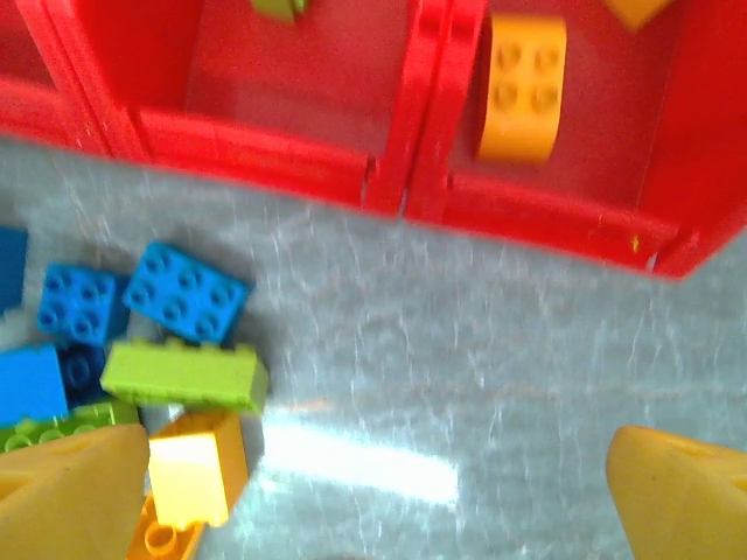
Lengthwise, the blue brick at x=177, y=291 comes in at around 1.9 inches.
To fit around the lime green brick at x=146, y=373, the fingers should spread 1.0 inches.
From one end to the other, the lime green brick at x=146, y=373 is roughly 2.7 inches.
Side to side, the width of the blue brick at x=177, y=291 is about 1.3 inches.
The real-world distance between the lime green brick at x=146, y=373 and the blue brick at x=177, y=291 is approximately 1.5 inches.
